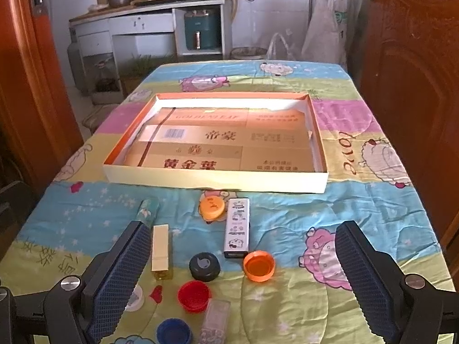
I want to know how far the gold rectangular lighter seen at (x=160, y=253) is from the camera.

about 10.3 inches

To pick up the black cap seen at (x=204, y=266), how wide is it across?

about 1.2 inches

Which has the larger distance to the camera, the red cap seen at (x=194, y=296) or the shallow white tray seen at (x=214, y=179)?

the shallow white tray

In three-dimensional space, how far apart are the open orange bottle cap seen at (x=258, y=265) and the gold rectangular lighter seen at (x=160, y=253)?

about 3.9 inches

